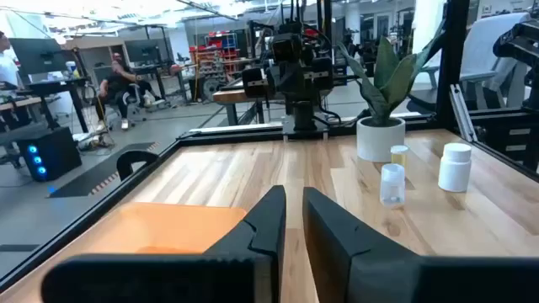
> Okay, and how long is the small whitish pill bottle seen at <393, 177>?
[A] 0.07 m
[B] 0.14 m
[A] 0.07 m
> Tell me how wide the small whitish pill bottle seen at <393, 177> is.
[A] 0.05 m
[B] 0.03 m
[B] 0.03 m
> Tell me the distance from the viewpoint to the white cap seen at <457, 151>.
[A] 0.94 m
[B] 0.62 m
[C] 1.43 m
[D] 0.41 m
[D] 0.41 m
